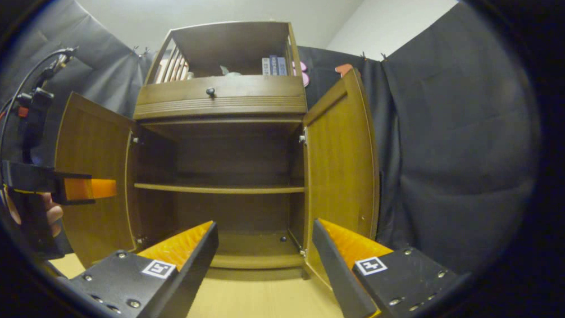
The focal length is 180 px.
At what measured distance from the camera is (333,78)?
1.00 meters

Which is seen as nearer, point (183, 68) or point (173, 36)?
point (173, 36)

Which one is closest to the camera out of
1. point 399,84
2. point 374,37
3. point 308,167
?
point 308,167

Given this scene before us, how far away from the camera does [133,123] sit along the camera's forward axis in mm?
404

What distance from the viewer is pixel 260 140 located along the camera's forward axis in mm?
809

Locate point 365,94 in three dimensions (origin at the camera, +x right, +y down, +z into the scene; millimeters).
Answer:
(129, -107, 236)

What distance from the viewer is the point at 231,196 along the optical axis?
30.97 inches

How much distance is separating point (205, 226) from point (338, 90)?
311 millimetres

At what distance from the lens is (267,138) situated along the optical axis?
808 millimetres

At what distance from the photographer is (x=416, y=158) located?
0.85 meters

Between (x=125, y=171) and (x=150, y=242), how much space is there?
321 mm

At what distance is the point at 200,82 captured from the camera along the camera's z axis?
1.550 feet

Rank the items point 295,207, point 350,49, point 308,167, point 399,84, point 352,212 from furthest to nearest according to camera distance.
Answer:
point 350,49, point 399,84, point 295,207, point 308,167, point 352,212

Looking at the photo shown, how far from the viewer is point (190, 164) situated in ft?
2.47

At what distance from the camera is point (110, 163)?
12.39 inches

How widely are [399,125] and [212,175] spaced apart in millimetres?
1154

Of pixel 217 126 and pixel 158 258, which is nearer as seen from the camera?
pixel 158 258

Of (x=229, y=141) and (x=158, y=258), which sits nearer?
(x=158, y=258)

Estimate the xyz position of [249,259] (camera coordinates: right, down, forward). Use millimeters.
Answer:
(-103, 400, 534)

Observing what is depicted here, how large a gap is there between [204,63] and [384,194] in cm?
140.6

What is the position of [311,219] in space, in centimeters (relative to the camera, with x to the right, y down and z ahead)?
(8.1, 18.8, 46.2)

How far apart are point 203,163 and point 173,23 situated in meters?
2.28

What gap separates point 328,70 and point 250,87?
0.76 meters
